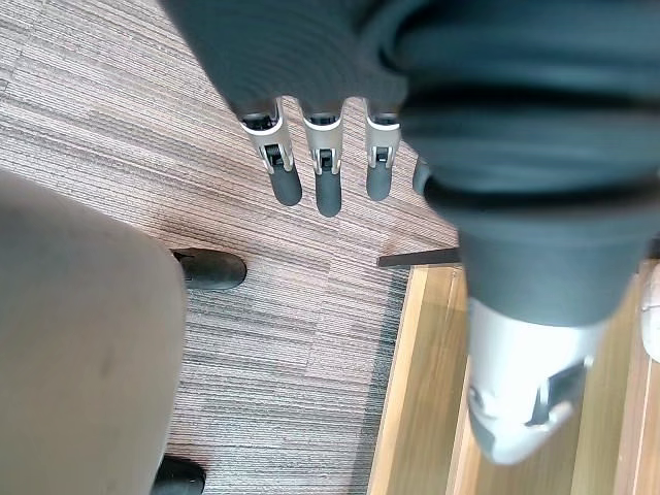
- What's the camera depth reading for point <259, 207>?
- 52.4 cm
- the depth at point <243, 92>?
- 7.6 cm
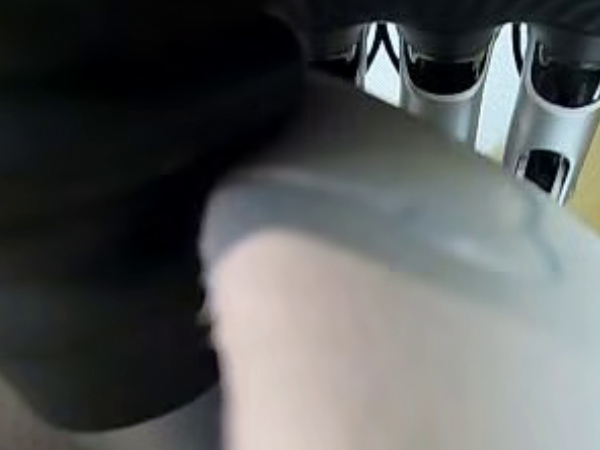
- What's the camera depth reading for point <446, 301>?
- 6.3 cm
- the depth at point <290, 288>?
- 6.3 cm
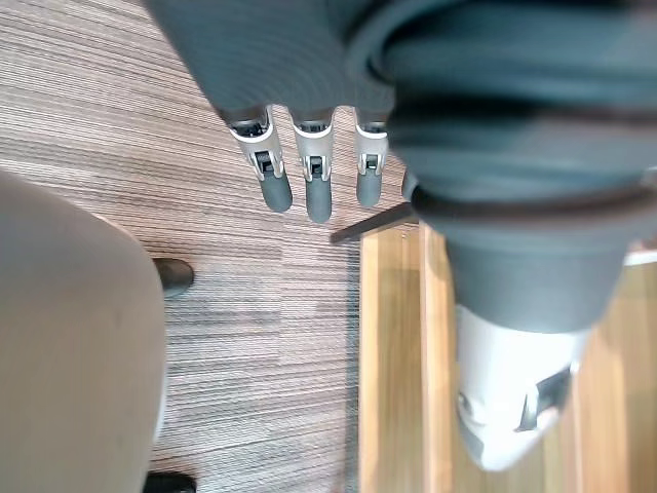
- What's the camera depth reading for point <196, 42>?
- 6.4 cm
- the depth at point <43, 308>?
- 11.5 cm
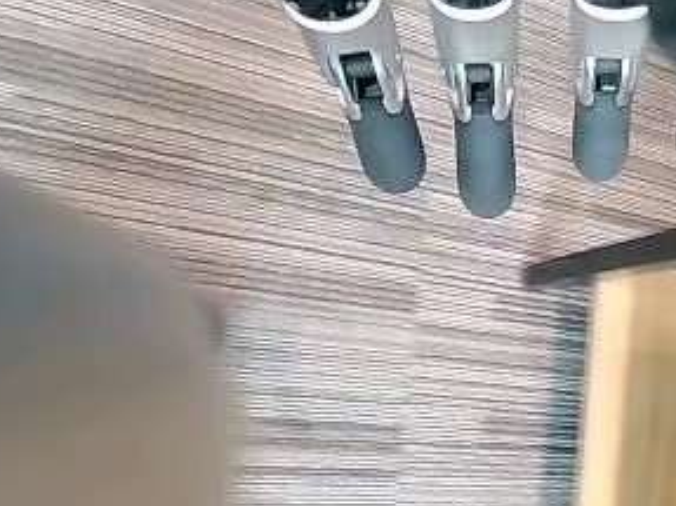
- What's the camera depth reading for point <594, 76>?
- 14.2 cm
- the depth at point <660, 151>?
- 65.9 cm
